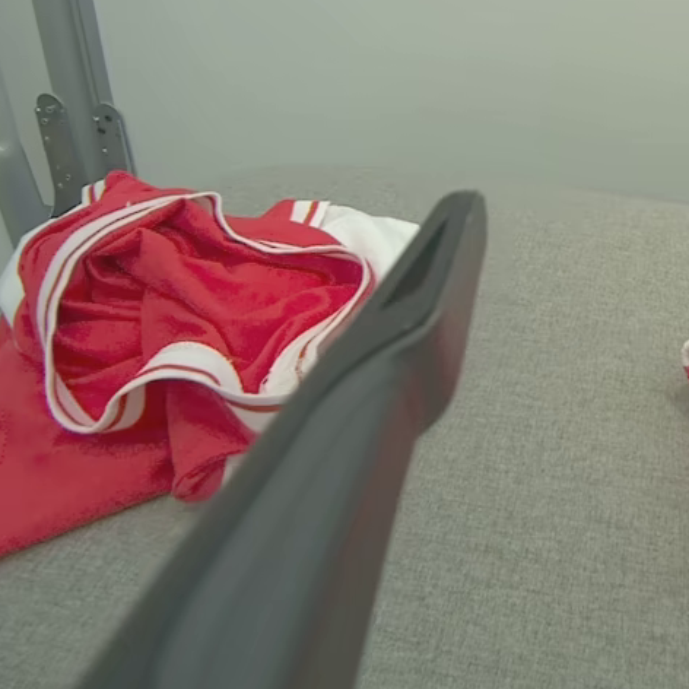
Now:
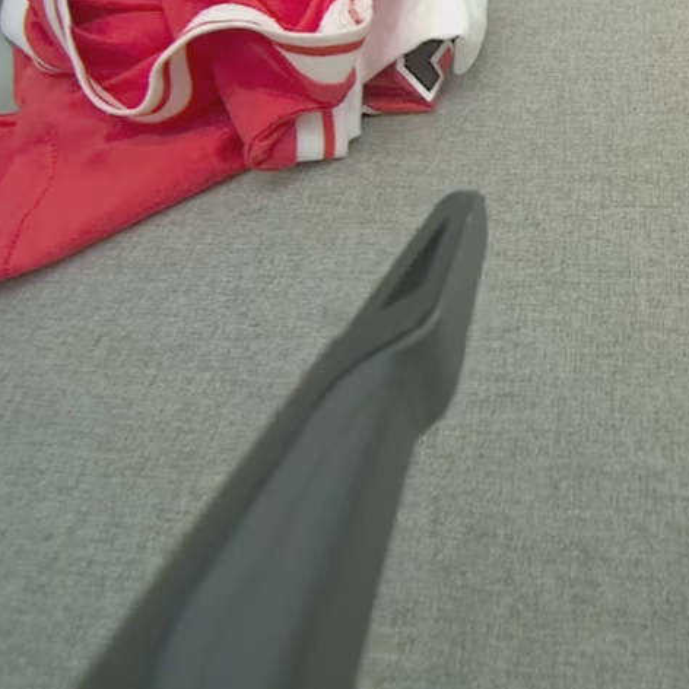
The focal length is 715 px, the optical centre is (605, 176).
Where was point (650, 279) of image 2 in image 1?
[518, 679]
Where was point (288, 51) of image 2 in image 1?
[233, 405]
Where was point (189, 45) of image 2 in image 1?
[148, 384]
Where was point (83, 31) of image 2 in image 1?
[64, 335]
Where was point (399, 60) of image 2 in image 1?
hidden
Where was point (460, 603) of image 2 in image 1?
out of view
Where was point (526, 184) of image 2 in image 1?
[426, 547]
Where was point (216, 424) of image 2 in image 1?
out of view
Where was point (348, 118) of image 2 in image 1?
hidden
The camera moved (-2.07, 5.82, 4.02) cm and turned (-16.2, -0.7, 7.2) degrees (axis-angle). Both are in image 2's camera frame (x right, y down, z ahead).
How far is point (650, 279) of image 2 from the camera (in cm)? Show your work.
Match in image 1: (518, 679)
Lens distortion: too large to triangulate
Estimated depth ≈ 20.3 cm
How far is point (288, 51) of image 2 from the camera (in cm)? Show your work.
Match in image 1: (233, 405)
Lens distortion: small
Corrected for the turn = (233, 405) rotated by (16.2, 0.7, -7.2) degrees = (282, 236)
Disparity in y = 236 − 51 = 185 px
Pixels from centre = 236 − 176 = 60 px
Depth = (focal length × move down − pixels from centre × move ahead) / disparity = (715 × 5.82 − 60 × 4.02) / 185 = (4161.3 − 241.2) / 185 = 3920.1 / 185 = 21.2 cm
